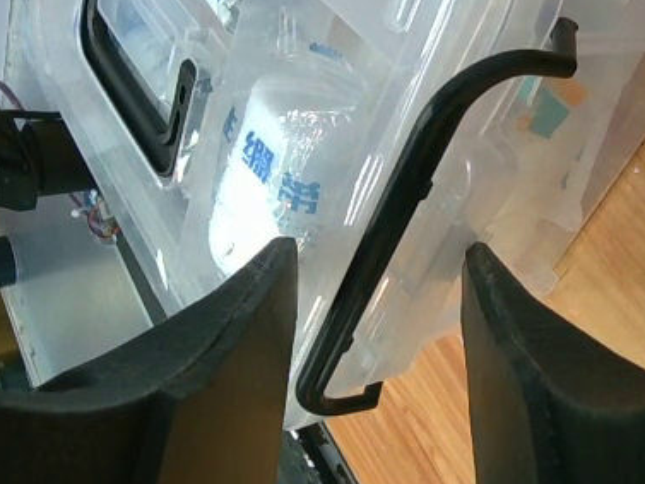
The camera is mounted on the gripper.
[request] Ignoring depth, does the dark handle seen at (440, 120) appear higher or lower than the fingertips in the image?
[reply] higher
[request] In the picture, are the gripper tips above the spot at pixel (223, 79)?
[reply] no
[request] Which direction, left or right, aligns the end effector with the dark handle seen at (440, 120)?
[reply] right
